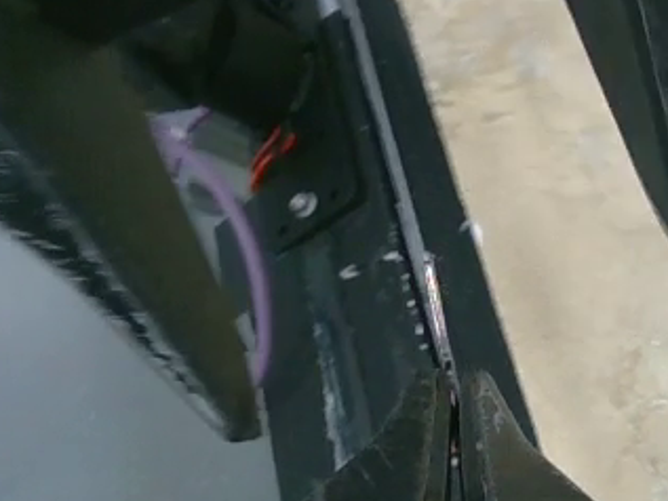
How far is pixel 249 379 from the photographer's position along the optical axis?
14.6cm

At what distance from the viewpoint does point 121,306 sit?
12.0 centimetres

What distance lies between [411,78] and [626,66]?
0.339m

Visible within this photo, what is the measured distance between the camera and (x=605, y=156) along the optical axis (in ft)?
1.142

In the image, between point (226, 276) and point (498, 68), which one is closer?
point (498, 68)

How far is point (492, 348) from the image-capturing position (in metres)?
0.367

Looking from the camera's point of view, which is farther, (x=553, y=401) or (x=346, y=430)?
(x=346, y=430)

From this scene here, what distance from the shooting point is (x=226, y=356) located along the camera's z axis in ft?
0.462

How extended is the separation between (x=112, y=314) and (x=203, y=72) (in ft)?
1.127

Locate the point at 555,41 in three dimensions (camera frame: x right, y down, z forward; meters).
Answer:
(0.104, -0.099, 0.384)

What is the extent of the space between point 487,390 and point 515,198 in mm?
263

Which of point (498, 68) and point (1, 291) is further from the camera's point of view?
point (1, 291)

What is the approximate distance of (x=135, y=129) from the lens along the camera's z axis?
0.490 feet

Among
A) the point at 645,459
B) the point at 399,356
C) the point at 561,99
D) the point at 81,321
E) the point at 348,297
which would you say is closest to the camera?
the point at 645,459

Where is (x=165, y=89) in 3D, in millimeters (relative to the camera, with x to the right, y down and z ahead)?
(-81, -78, 427)

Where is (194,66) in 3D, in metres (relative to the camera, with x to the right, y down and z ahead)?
(-0.068, -0.092, 0.438)

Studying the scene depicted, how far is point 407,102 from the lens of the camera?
446 mm

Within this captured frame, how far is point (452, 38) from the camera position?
1.423ft

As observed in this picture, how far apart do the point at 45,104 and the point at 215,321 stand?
0.145 ft

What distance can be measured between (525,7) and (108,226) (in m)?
0.328

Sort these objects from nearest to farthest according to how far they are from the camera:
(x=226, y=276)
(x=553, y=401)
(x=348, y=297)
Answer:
(x=553, y=401) < (x=348, y=297) < (x=226, y=276)

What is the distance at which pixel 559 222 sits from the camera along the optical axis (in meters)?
0.358
